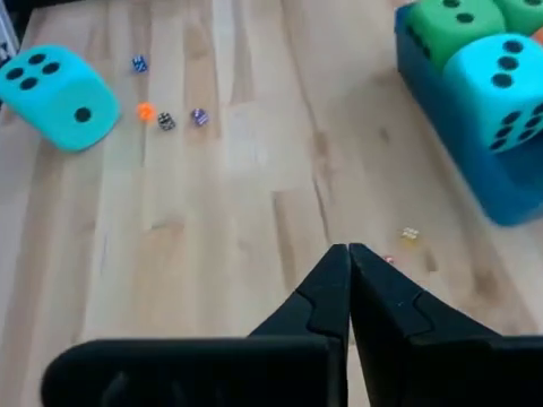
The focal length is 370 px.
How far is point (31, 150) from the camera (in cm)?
41.7
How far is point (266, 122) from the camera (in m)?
0.41
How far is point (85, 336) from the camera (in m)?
0.31
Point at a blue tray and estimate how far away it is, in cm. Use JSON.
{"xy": [536, 180], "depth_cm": 34.9}
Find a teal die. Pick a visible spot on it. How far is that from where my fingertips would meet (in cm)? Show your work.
Where the fingertips would meet: at (355, 263), depth ~ 10.9 cm
Teal die: at (48, 84), depth ~ 35.3 cm
Forward = object depth - fingertip depth = 35.3 - 10.9 = 24.4 cm
Right of the fingertips ~ -27.4 cm
Down from the fingertips ~ -13.2 cm
Total distance = sqrt(forward**2 + right**2 + down**2) = sqrt(24.4**2 + (-27.4)**2 + (-13.2)**2) = 39.0 cm
